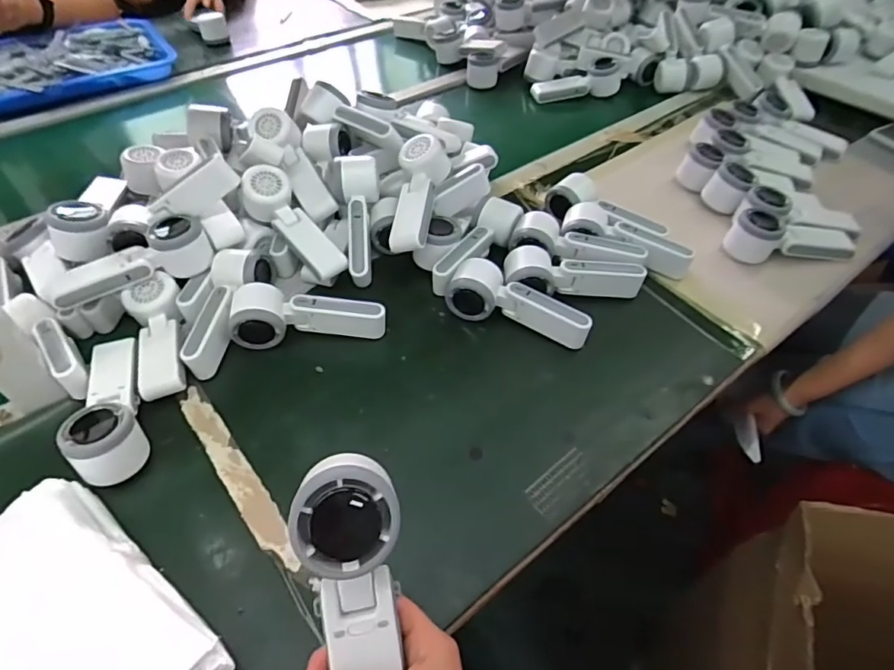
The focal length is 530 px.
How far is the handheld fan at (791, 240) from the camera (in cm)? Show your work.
Endpoints: (730, 227), (850, 258)
Physical span ≈ 16.2 cm
Span in the image = √((850 - 730)² + (258 - 227)²) = 124 px
Depth = focal length · physical span / span in the image = 530 · 16.2 / 124 = 69.2 cm
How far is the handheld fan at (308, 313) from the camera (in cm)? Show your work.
Endpoints: (229, 315), (386, 315)
Physical span ≈ 17.6 cm
Span in the image = 386 - 229 = 157 px
Depth = focal length · physical span / span in the image = 530 · 17.6 / 157 = 59.4 cm
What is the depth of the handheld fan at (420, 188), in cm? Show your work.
Endpoints: (427, 134), (413, 251)
Physical span ≈ 14.7 cm
Span in the image = √((427 - 413)² + (251 - 134)²) = 118 px
Depth = focal length · physical span / span in the image = 530 · 14.7 / 118 = 66.0 cm
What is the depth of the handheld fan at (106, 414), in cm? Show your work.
Endpoints: (95, 345), (116, 484)
Physical span ≈ 13.6 cm
Span in the image = √((116 - 95)² + (484 - 345)²) = 141 px
Depth = focal length · physical span / span in the image = 530 · 13.6 / 141 = 51.1 cm
